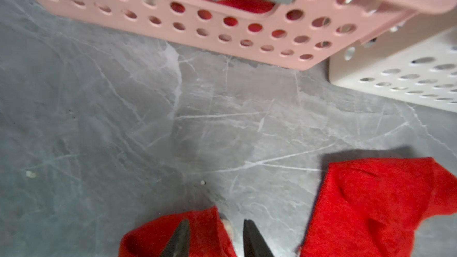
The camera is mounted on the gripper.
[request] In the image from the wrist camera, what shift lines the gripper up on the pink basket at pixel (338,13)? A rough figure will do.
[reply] Right: 56mm; up: 98mm.
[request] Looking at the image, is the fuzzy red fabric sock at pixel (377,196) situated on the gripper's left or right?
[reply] Right.
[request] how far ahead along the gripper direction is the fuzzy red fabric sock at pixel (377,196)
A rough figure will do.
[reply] 32mm.
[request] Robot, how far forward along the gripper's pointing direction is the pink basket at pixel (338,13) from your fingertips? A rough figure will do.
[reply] 33mm.
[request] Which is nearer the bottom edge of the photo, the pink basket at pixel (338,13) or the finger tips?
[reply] The finger tips.
